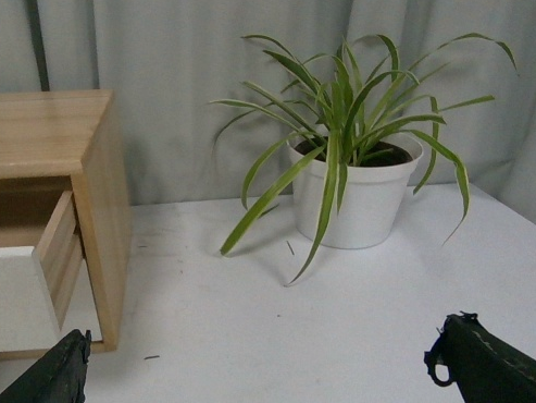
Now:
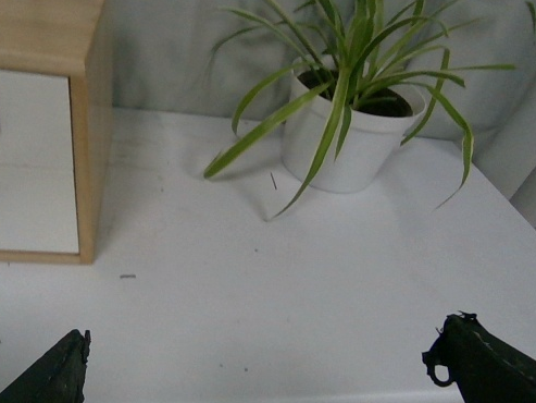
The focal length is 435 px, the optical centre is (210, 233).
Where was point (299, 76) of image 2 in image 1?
[296, 147]
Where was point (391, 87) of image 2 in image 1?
[384, 139]
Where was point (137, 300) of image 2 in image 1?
[162, 379]
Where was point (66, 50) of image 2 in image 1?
[65, 154]
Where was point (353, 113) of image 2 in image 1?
[349, 169]
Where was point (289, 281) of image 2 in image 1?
[316, 341]
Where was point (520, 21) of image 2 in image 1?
[498, 60]
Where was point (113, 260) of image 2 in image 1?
[137, 344]
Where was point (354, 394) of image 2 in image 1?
out of view
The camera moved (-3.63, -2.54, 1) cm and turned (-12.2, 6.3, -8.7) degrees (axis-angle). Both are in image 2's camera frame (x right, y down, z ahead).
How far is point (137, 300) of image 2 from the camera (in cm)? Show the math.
Match in image 1: (162, 379)
Lens distortion: small
With the camera's turn undone = (162, 379) rotated by (12.2, -6.3, 8.7) degrees = (102, 271)
Disparity in x = 102 − 137 = -35 px
Pixels from centre = 102 − 210 = -108 px
Depth = (focal length × move right − pixels from centre × move ahead) ÷ disparity = (435 × (-3.63) − (-108) × 1) ÷ (-35) = (-1579.05 − (-108)) ÷ (-35) = -1471.05 ÷ (-35) = 42.0 cm
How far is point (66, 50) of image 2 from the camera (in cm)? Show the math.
Match in image 1: (65, 154)
Lens distortion: small
With the camera's turn undone = (65, 154) rotated by (12.2, -6.3, 8.7) degrees = (20, 19)
Disparity in x = 20 − 66 = -46 px
Pixels from centre = 20 − 210 = -190 px
Depth = (focal length × move right − pixels from centre × move ahead) ÷ disparity = (435 × (-3.63) − (-190) × 1) ÷ (-46) = (-1579.05 − (-190)) ÷ (-46) = -1389.05 ÷ (-46) = 30.2 cm
